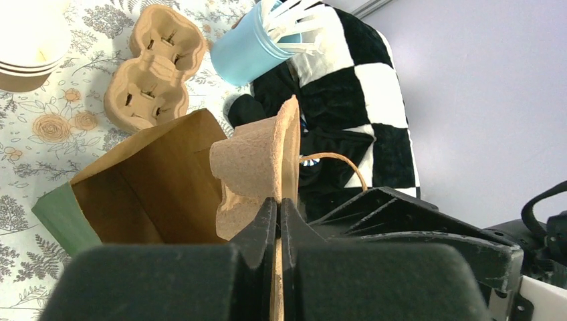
**Please compute the straight-line distance between the spot at (109, 227) and the spot at (49, 121). Use centimetres. Digits only.**
16

**between the spot at (109, 227) and the spot at (446, 53) which is further from camera**
spot at (446, 53)

**The spot at (488, 130) — depth? Use centimetres. Digits only.**
70

**Could you estimate how much farther the spot at (105, 57) is from the camera than the spot at (49, 121)? Use centimetres. Digits only.**
6

